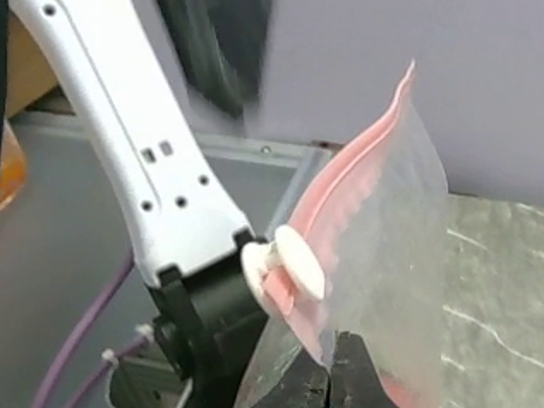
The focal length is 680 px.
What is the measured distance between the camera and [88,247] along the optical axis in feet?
2.087

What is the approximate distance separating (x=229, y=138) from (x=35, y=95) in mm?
235

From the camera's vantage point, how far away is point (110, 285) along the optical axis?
535mm

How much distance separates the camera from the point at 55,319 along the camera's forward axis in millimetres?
577

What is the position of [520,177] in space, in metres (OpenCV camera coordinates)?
(0.242, -0.027, 0.637)

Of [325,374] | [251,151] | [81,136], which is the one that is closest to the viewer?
[325,374]

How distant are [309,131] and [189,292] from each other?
0.353 m

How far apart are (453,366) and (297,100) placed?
1.031ft

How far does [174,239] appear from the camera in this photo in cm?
38.3

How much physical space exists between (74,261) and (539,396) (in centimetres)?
41.3

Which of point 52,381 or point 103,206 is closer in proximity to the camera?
point 52,381

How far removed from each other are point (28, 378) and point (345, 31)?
390 mm

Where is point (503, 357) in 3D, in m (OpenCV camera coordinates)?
(0.175, 0.116, 0.488)

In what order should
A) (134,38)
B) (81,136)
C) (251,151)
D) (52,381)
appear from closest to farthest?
(134,38) < (52,381) < (251,151) < (81,136)

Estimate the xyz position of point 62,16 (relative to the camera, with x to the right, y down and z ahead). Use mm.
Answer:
(-104, -94, 365)

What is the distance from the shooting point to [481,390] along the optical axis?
47.0cm

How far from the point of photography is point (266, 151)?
28.03 inches

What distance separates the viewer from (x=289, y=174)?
2.241ft

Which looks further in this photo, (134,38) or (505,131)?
(505,131)

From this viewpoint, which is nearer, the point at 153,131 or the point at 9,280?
the point at 153,131

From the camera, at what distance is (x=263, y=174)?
689 mm

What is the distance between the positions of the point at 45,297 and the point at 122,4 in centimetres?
31.1

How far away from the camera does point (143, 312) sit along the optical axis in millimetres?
569
